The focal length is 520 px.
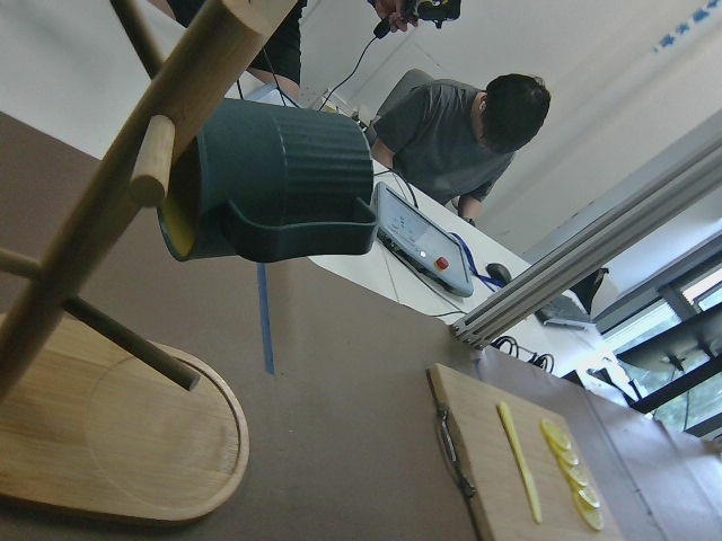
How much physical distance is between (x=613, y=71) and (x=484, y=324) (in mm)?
2315

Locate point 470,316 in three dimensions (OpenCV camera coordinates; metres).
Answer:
(0.173, 0.068, 0.831)

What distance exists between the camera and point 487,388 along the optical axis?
772 millimetres

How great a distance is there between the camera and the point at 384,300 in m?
0.757

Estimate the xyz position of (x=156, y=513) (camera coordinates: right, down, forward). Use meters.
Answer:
(-0.135, 0.158, 0.344)

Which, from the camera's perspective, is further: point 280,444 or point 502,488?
point 502,488

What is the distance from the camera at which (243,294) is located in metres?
0.551

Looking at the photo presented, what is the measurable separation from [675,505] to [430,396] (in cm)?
71.3

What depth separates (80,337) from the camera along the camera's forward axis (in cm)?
38.5

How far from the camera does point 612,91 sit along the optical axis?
257.4 cm

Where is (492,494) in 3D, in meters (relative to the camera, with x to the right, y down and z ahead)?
(0.153, 0.258, 0.612)

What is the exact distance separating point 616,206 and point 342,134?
56.1 centimetres

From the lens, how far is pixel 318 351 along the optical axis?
1.899 feet

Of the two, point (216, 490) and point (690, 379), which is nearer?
point (216, 490)

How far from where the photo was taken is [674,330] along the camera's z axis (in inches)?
51.28

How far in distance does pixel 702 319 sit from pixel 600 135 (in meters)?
1.579

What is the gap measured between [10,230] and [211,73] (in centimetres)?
30.5

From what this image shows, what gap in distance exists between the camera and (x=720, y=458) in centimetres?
157.0

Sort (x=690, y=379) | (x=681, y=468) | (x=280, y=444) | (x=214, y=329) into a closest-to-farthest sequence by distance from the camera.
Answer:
(x=280, y=444) < (x=214, y=329) < (x=681, y=468) < (x=690, y=379)

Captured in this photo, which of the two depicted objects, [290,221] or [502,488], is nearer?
[290,221]

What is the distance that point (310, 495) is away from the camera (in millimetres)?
449

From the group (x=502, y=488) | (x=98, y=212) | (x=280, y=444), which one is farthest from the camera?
(x=502, y=488)

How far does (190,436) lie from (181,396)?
3.4cm
